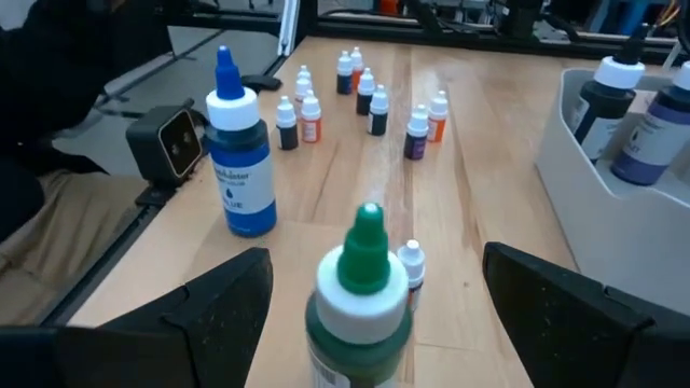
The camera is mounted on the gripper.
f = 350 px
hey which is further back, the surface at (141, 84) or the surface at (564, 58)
the surface at (141, 84)

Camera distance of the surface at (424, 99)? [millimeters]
426 millimetres

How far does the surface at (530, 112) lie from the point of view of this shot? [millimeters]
408 millimetres

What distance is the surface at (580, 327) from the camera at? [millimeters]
67 millimetres

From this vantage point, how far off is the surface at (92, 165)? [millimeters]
688 millimetres

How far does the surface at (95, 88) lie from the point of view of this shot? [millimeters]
604 millimetres

